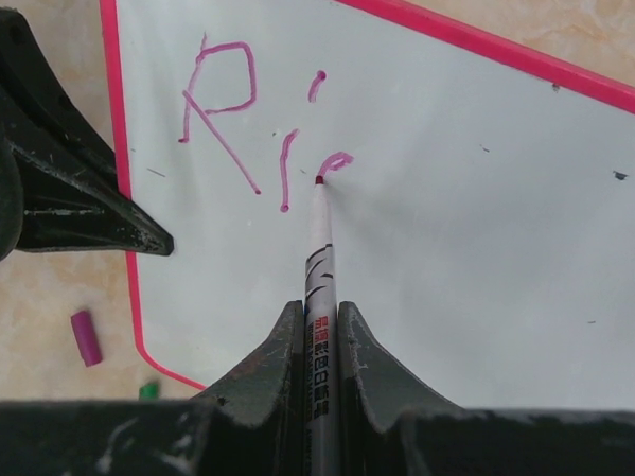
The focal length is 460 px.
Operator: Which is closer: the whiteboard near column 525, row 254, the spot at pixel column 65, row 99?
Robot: whiteboard near column 525, row 254
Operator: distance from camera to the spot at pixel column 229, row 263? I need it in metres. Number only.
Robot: 0.234
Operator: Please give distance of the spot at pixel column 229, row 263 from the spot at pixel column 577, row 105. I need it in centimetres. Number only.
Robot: 16.6
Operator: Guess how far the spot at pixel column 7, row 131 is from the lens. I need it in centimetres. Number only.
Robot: 19.4
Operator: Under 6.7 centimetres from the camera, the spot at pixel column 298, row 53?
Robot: No.
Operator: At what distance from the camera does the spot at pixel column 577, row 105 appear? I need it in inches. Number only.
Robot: 5.3
